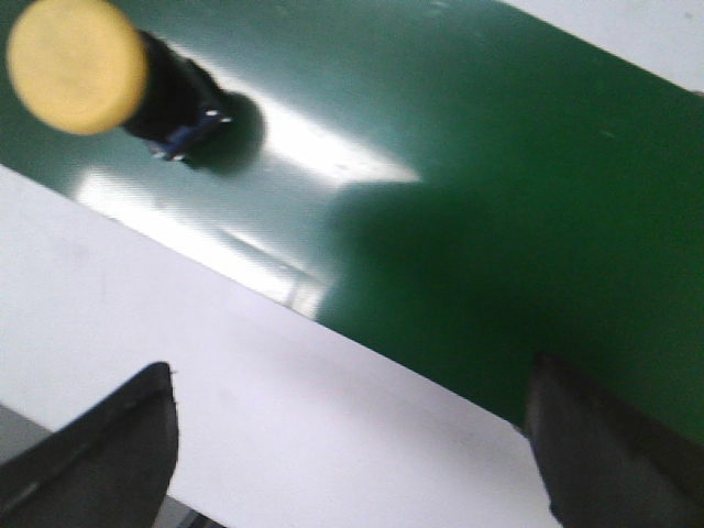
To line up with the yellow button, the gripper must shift left.
